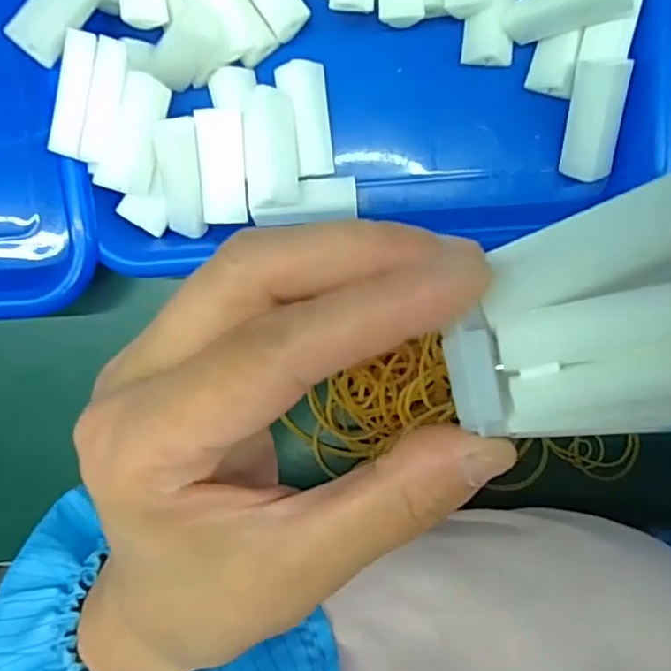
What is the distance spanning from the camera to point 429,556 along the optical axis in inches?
9.17

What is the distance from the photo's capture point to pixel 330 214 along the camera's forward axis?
276mm

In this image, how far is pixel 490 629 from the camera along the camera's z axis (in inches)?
8.32

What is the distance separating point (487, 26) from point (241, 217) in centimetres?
12.8

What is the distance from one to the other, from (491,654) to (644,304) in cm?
14.1

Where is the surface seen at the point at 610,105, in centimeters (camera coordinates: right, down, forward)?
(10.8, -8.9, 24.8)

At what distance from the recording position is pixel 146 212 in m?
0.276

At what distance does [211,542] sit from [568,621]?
5.45 inches

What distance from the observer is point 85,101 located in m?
0.248

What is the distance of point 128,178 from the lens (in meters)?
0.260

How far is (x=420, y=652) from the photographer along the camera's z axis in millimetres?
202

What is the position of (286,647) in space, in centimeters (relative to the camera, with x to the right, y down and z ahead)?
(-1.5, 10.2, 20.4)

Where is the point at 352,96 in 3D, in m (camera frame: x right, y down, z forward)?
(0.008, -0.102, 0.277)

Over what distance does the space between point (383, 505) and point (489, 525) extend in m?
0.143

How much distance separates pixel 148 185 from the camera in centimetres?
26.6

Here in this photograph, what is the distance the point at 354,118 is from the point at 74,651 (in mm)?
227

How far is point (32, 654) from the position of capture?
0.675ft

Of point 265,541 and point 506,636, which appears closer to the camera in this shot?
point 265,541

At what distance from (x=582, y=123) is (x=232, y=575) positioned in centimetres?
22.1
